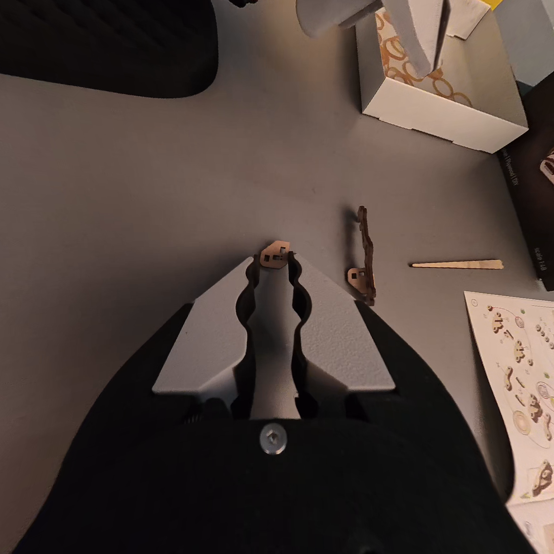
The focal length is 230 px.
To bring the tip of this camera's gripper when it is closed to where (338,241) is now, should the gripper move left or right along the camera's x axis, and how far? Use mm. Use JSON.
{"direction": "right", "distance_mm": 49}

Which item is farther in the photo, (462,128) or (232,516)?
(462,128)

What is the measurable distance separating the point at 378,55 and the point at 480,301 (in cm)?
23.0

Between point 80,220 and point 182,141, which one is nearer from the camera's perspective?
point 80,220

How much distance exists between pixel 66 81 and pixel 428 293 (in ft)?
0.980

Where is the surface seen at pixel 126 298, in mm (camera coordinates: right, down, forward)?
(-85, 12, 131)

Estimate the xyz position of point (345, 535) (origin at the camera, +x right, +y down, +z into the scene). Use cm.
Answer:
(1.1, 4.3, 3.8)

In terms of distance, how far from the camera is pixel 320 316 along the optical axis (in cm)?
8.8

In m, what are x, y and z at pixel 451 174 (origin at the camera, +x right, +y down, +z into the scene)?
(0.177, -0.104, 0.235)

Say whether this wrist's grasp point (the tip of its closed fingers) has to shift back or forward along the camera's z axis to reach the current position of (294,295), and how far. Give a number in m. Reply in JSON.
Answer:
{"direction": "back", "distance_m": 0.045}

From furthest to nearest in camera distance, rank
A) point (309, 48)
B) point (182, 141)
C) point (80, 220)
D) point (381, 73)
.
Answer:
point (309, 48)
point (381, 73)
point (182, 141)
point (80, 220)

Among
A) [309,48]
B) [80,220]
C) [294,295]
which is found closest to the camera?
[294,295]

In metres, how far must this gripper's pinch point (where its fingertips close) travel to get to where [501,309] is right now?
0.211

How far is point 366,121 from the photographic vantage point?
0.221m

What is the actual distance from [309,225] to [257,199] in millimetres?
43

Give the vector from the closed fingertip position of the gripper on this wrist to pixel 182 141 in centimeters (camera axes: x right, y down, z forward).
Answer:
(-6.5, -8.3, 1.2)

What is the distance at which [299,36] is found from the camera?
226 mm

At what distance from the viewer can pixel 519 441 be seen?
16.2 cm

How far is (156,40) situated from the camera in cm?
15.9

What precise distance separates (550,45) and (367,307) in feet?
2.118

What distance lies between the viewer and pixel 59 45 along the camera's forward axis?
0.141 meters

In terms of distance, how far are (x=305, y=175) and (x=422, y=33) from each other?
97 mm

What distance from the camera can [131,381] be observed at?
65 millimetres

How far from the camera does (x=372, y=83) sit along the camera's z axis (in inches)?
8.14

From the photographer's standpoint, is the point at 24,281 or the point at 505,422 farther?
the point at 505,422

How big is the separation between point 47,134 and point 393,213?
25.0 cm

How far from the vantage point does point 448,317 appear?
18.9 cm
